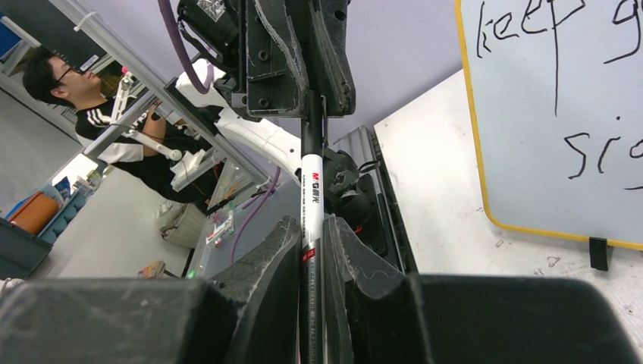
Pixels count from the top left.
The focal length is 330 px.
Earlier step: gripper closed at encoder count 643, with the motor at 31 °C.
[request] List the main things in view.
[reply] Gripper, marker, whiteboard, robot arm, metal frame, person, bins
[request] Range to the whiteboard at <531, 174>?
[reply] 34.3 centimeters
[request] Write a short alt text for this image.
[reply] A robot gripper grasps a marker beside a yellow-edged whiteboard in a workshop-like room.
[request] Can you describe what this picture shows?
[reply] A black gripper holds a marker upright near a whiteboard with handwriting on it, while a person in glasses appears in the tilted background.
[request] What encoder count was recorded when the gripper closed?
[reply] 643
